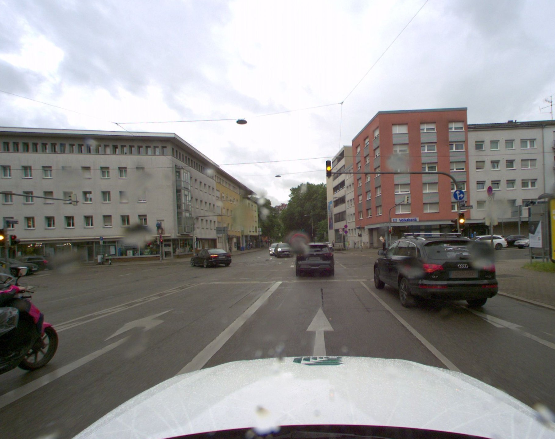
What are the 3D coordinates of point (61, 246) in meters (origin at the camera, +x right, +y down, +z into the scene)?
(-25.73, 3.39, 39.44)

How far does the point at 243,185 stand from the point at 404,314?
69076 millimetres

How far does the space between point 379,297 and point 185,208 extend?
122 ft

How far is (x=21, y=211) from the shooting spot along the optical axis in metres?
38.6

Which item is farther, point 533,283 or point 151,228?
point 151,228

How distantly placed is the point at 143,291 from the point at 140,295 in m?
0.94

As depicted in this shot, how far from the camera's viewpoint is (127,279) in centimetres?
1749

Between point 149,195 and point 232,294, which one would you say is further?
point 149,195

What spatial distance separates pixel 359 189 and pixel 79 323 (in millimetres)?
47194

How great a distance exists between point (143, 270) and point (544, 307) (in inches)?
971

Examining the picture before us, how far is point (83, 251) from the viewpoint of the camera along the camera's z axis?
40101mm

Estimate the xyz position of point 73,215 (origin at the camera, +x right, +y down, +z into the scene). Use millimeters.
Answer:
(-24021, -348, 39101)

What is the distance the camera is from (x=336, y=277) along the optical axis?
42.6 ft

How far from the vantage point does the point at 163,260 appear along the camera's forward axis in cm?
3969

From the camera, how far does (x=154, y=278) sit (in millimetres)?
17419

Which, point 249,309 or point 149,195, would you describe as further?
point 149,195

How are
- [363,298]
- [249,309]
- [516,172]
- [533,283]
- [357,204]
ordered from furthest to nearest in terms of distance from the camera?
1. [357,204]
2. [516,172]
3. [533,283]
4. [363,298]
5. [249,309]

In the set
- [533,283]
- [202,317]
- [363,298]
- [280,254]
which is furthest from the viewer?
[280,254]

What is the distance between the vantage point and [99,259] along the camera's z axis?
123 ft

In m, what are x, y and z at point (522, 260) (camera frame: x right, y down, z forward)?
(14.82, 2.41, 16.17)

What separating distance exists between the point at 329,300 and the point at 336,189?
6061 cm

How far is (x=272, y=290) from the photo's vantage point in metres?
9.84

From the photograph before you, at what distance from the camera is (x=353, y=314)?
626 centimetres
